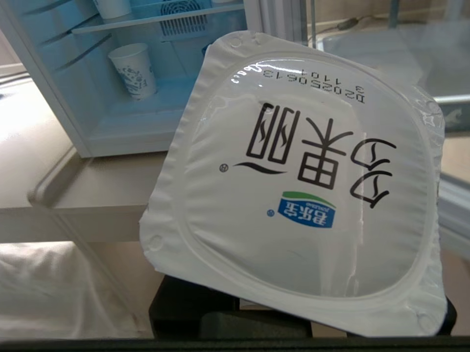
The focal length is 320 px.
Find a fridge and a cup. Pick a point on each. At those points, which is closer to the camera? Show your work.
Fridge: at (59, 34), depth ≈ 49.4 cm
Cup: at (129, 57), depth ≈ 57.2 cm
Compare the depths: 49.4 < 57.2
Closer: fridge
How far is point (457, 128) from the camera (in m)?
0.491
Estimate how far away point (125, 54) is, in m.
0.588
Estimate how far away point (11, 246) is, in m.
0.894
